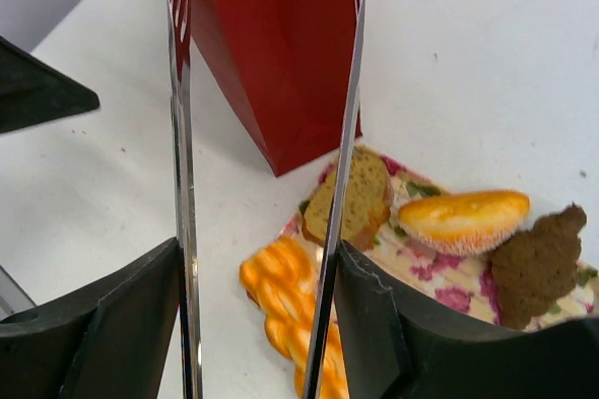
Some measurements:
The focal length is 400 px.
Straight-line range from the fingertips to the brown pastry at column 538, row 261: 0.304 metres.
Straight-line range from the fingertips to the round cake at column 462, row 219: 0.270 metres.
